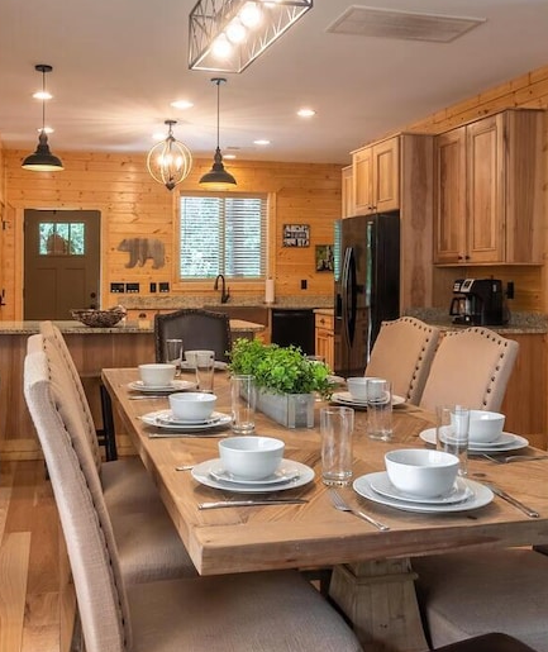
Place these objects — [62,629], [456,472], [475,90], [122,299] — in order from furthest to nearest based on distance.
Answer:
[122,299]
[475,90]
[62,629]
[456,472]

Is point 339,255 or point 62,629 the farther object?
point 339,255

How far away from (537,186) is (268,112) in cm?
226

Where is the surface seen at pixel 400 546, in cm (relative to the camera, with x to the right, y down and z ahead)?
(21, 36, 118)

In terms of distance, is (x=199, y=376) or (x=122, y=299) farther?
(x=122, y=299)

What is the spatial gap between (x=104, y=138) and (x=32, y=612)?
5582 mm

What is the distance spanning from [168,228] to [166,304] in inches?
33.6

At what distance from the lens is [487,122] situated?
5388 millimetres

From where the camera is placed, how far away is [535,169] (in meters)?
5.27

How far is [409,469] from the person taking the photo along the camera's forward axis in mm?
1296

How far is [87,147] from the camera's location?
25.1 ft

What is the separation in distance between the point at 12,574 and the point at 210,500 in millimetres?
1836

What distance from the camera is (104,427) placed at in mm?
4341

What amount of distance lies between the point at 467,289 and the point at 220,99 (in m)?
2.40

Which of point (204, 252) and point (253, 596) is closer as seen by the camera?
point (253, 596)

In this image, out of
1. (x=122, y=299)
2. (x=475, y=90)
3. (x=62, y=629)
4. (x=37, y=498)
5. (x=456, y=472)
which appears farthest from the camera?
(x=122, y=299)

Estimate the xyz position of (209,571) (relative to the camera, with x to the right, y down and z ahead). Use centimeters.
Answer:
(-10, 38, 110)

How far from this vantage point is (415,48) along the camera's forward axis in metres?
4.75

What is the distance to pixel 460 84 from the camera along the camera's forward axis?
557cm

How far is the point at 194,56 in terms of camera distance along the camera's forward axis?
9.89 feet

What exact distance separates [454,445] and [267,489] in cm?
42

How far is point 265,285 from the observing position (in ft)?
28.3

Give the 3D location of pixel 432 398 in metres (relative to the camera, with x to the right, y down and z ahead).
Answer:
(0.58, 0.27, 2.70)
